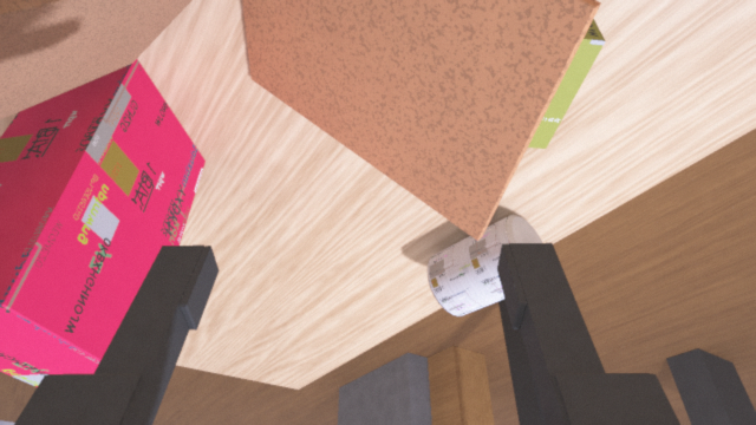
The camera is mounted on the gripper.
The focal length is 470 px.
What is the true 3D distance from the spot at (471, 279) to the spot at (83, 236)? 335mm.
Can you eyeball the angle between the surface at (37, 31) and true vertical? 23 degrees.
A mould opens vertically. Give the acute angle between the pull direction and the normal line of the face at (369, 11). 41 degrees.
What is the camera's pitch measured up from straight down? 52 degrees.
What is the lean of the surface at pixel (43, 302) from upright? 0 degrees.
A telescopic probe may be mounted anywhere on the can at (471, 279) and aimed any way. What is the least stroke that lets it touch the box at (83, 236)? 249mm.
